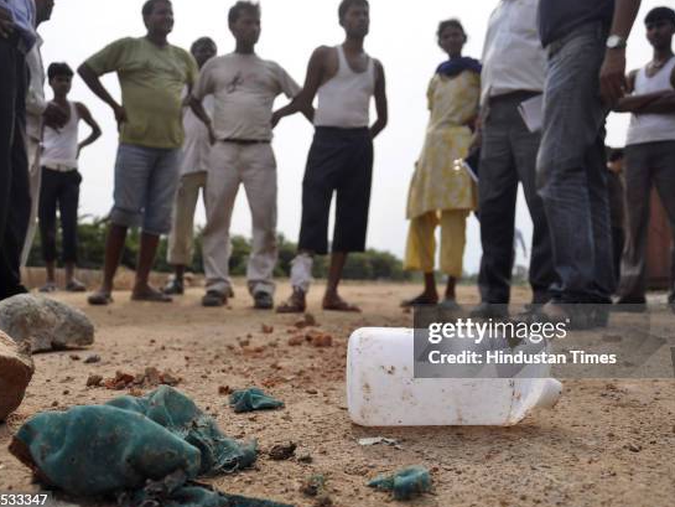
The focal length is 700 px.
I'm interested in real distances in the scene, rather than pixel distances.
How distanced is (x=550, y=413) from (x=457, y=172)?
2946mm

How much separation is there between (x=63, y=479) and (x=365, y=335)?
74cm

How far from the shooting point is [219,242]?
17.1 feet

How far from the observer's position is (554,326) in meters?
2.77

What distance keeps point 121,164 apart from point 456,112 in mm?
2348

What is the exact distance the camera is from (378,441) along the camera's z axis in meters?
1.55

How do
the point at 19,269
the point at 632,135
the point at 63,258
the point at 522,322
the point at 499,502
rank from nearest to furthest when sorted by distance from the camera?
1. the point at 499,502
2. the point at 522,322
3. the point at 19,269
4. the point at 632,135
5. the point at 63,258

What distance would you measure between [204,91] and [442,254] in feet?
6.95

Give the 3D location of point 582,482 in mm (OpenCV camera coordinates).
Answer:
(449, 420, 1270)

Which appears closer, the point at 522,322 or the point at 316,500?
the point at 316,500

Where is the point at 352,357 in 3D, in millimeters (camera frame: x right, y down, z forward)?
(35, 246, 1644)

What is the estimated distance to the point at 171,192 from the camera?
5096 mm

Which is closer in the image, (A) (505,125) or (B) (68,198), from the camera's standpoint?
(A) (505,125)

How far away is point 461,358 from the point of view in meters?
1.74

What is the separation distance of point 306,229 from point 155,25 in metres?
1.85

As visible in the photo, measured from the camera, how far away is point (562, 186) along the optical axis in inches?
116

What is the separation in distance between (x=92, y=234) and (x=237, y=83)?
23.9 ft

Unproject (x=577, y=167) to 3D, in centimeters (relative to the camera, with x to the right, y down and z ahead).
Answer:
(102, -36, 293)

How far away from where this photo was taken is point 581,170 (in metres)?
2.94

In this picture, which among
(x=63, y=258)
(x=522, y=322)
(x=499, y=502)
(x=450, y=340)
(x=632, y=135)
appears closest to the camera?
(x=499, y=502)

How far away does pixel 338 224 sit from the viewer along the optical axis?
4887 mm

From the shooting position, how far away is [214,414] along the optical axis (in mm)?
1796

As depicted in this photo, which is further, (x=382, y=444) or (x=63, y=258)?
(x=63, y=258)
